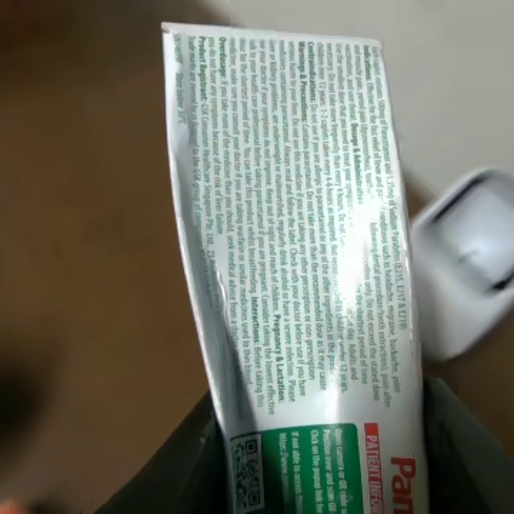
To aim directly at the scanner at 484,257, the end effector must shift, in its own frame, down.
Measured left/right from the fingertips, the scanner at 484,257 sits 4.4 inches to the right.
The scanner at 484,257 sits 12.4 inches from the camera.
